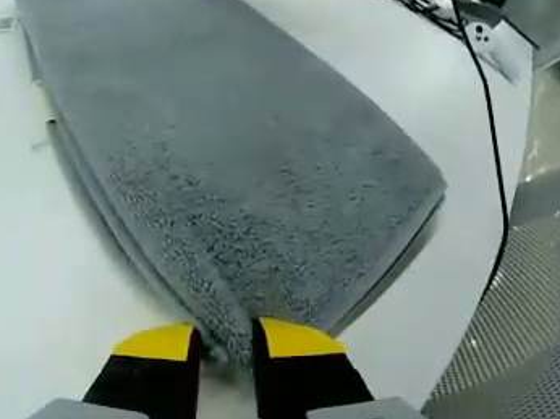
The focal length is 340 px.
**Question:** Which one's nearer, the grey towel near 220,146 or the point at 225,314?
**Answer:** The point at 225,314

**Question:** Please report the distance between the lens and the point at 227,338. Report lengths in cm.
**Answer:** About 11.7 cm

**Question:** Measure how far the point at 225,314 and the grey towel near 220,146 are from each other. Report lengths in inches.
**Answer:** About 3.3 in

